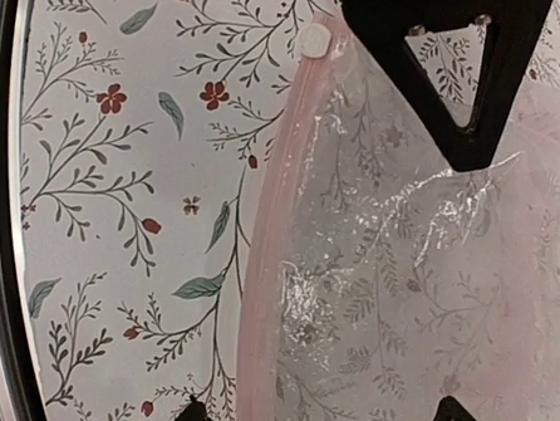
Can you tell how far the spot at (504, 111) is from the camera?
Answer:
~0.133 m
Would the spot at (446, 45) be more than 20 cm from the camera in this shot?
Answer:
Yes
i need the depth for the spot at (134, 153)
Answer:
~0.236 m
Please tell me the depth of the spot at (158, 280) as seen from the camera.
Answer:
~0.229 m
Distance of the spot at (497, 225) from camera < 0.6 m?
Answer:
Yes
